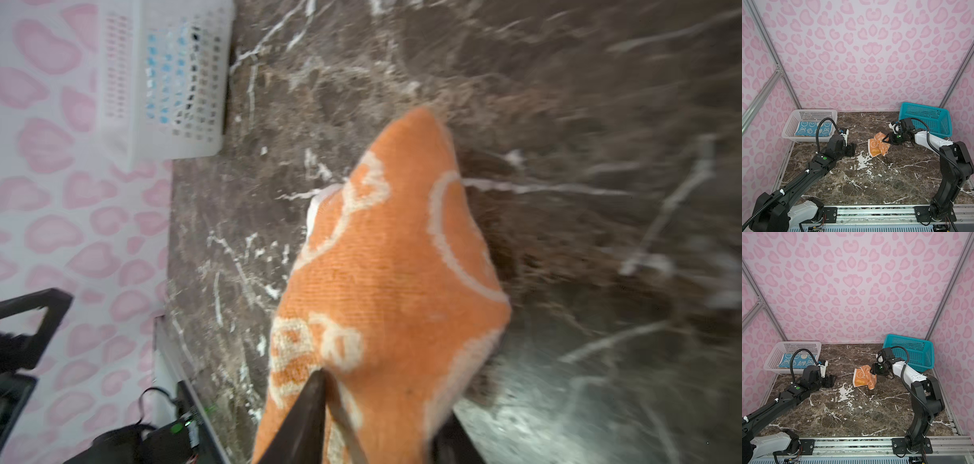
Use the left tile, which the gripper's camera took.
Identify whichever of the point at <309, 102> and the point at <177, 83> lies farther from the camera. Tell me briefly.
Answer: Farther: the point at <177, 83>
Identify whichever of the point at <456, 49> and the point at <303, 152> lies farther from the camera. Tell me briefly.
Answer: Farther: the point at <303, 152>
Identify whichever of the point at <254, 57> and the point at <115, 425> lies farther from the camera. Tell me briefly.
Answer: Farther: the point at <115, 425>
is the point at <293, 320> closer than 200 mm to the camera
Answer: Yes
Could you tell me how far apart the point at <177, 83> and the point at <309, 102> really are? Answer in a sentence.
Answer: They're about 176 mm apart.
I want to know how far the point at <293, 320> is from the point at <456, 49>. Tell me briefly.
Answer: roughly 166 mm
